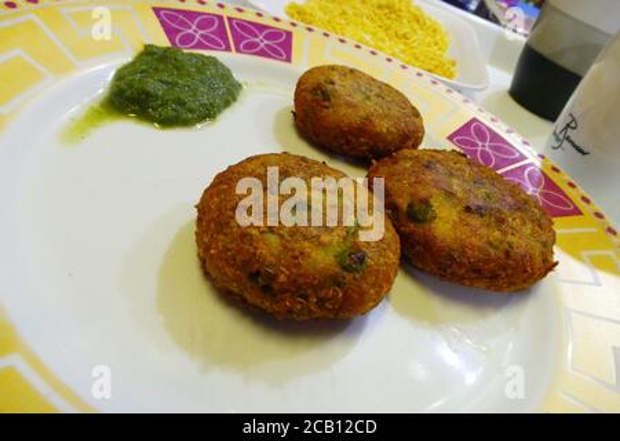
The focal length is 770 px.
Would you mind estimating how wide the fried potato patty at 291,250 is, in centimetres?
5
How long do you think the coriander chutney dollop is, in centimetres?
5
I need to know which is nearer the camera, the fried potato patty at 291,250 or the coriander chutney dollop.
fried potato patty
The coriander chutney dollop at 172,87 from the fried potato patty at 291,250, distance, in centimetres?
11
